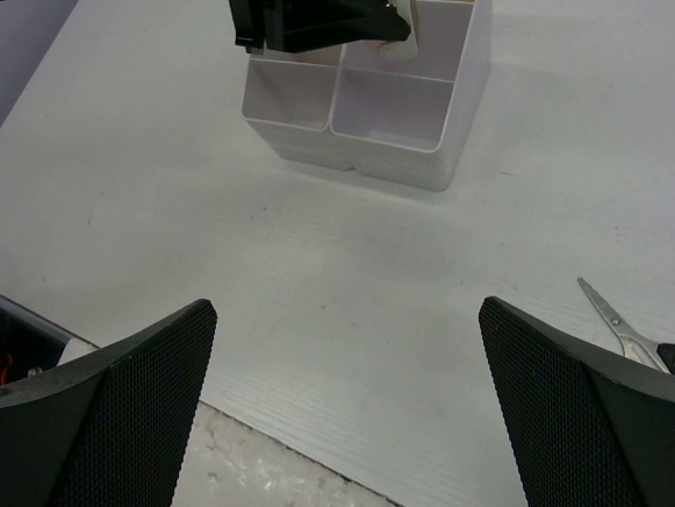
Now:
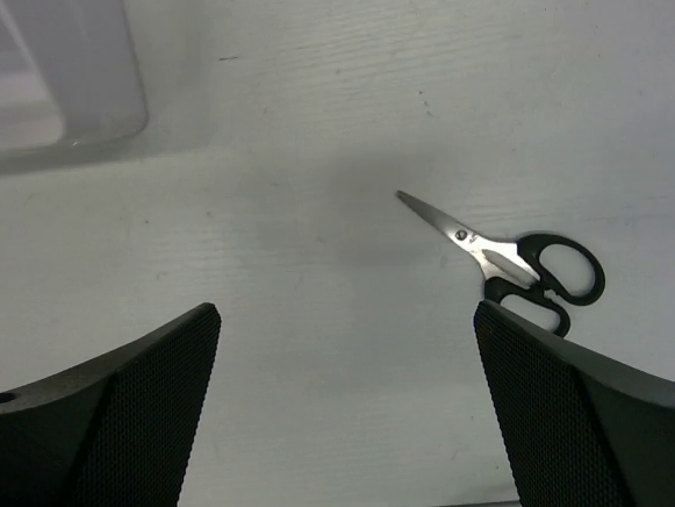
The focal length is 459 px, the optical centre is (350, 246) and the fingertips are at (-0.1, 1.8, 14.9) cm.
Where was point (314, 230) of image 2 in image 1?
[513, 280]
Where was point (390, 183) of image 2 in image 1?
[577, 271]
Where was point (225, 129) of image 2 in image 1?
[488, 206]
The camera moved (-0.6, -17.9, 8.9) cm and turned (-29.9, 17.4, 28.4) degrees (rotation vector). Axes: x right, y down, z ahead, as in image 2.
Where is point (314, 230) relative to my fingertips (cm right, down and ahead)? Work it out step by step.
In image 1: (513, 280)
Lens distortion: small
Without the rotation = (513, 280) rotated by (29.9, -17.4, -28.4) degrees = (315, -17)
Parallax in y = -17 - 230 = -247 px
Pixels from centre = -17 - 246 = -263 px
Depth = (focal length * move down - pixels from centre * move ahead) / parallax = (459 * (-17.9) - (-263) * 8.9) / (-247) = (-8216.1 - (-2340.7)) / (-247) = -5875.4 / (-247) = 23.8 cm
Right of the camera = (x - centre x) * depth / focal length = (314 - 350) * 23.8 / 459 = -1.9 cm
Down from the camera = (y - centre y) * depth / focal length = (230 - 246) * 23.8 / 459 = -0.8 cm
Offset = (right, down, depth) - fingertips = (-1.9, -0.8, 23.8) - (-0.1, 1.8, 14.9) = (-1.8, -2.6, 8.9) cm
Between the fingers? no
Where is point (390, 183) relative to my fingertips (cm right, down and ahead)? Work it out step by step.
In image 1: (577, 271)
Lens distortion: small
Without the rotation = (577, 271) rotated by (29.9, -17.4, -28.4) degrees = (369, -58)
Parallax in y = -58 - 183 = -241 px
Pixels from centre = -58 - 246 = -304 px
Depth = (focal length * move down - pixels from centre * move ahead) / parallax = (459 * (-17.9) - (-304) * 8.9) / (-241) = (-8216.1 - (-2705.6)) / (-241) = -5510.5 / (-241) = 22.9 cm
Right of the camera = (x - centre x) * depth / focal length = (390 - 350) * 22.9 / 459 = 2.0 cm
Down from the camera = (y - centre y) * depth / focal length = (183 - 246) * 22.9 / 459 = -3.1 cm
Offset = (right, down, depth) - fingertips = (2.0, -3.1, 22.9) - (-0.1, 1.8, 14.9) = (2.1, -4.9, 8.0) cm
Between the fingers? no
